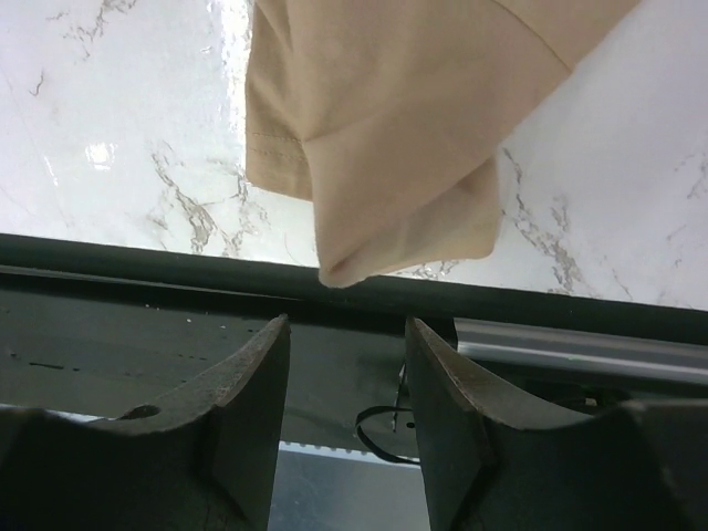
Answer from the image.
side shift to align with the tan cloth at x=382, y=102 ... Right by 0.012 m
distance camera to the tan cloth at x=382, y=102 ... 0.143 m
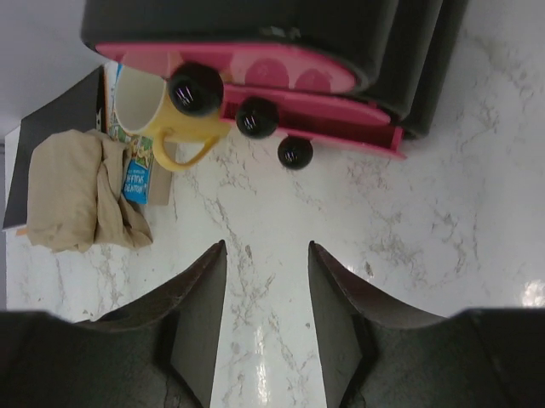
side shift to align with the yellow mug at x=146, y=112 ... Left by 0.115 m
distance camera to the yellow mug at x=146, y=112 ... 0.317 m
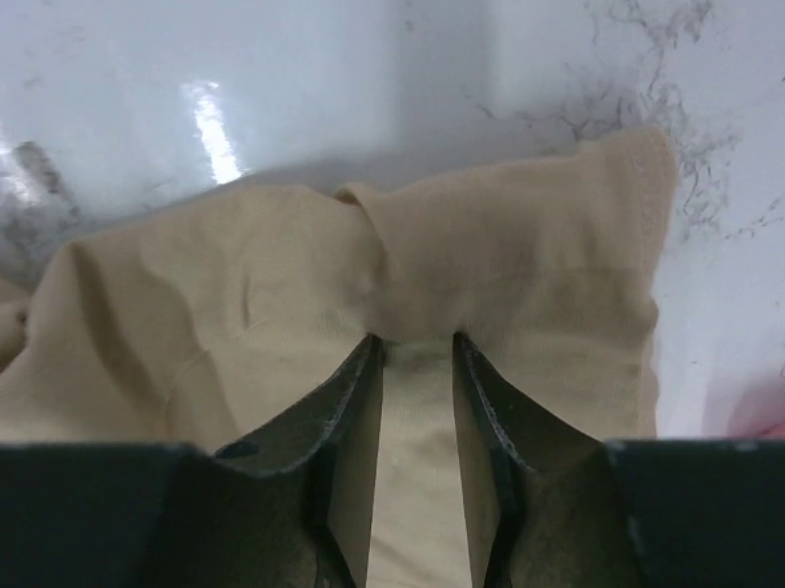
side shift to align with the tan cloth at x=184, y=322 ... Left by 0.063 m
distance camera to the tan cloth at x=184, y=322 ... 0.141 m
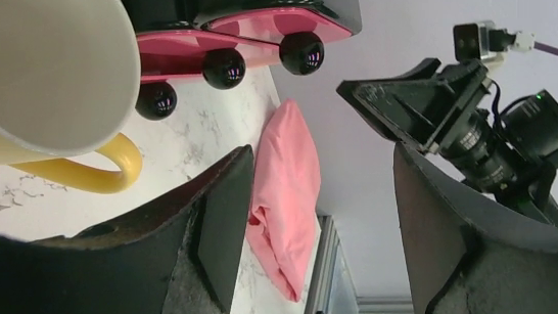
side shift to align with the yellow mug at x=66, y=59 ... Left by 0.119 m
distance camera to the yellow mug at x=66, y=59 ... 0.185 m
